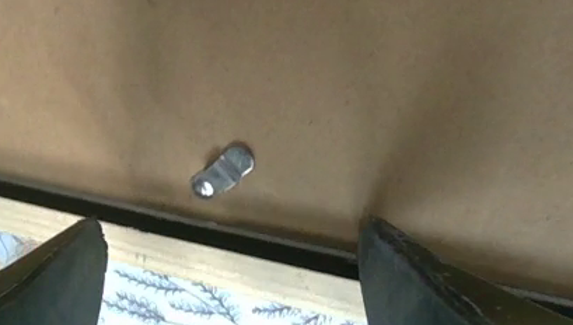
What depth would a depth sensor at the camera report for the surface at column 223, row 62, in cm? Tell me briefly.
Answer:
14.0 cm, roughly.
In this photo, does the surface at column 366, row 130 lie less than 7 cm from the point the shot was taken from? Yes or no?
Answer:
no
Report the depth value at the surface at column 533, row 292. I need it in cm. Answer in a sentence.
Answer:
I'd estimate 15.0 cm.
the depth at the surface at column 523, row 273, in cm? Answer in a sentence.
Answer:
That's 14.9 cm.
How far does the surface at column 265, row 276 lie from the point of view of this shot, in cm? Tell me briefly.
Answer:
Roughly 15.8 cm.
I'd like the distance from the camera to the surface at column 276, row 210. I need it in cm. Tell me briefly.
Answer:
About 15.7 cm from the camera.
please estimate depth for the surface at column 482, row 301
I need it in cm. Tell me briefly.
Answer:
Depth: 9.4 cm.
